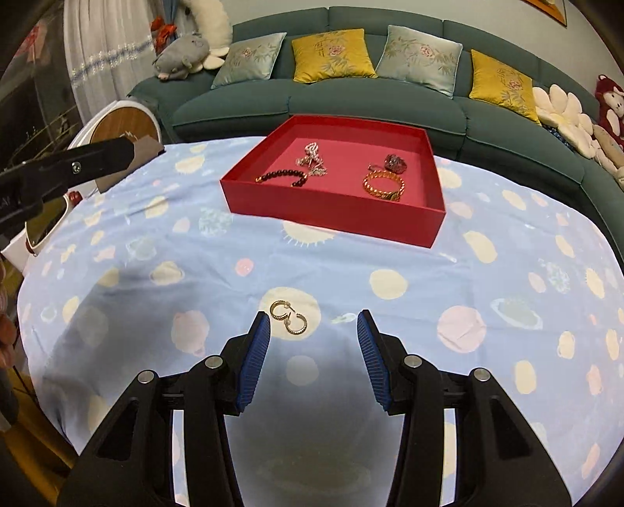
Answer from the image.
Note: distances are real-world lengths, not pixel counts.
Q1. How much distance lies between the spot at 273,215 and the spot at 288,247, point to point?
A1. 4.8 centimetres

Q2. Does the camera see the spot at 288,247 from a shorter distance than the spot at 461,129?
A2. Yep

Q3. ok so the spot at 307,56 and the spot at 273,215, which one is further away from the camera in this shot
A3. The spot at 307,56

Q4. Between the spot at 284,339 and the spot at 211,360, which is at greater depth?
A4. The spot at 284,339

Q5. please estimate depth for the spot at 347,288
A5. 20.7 centimetres

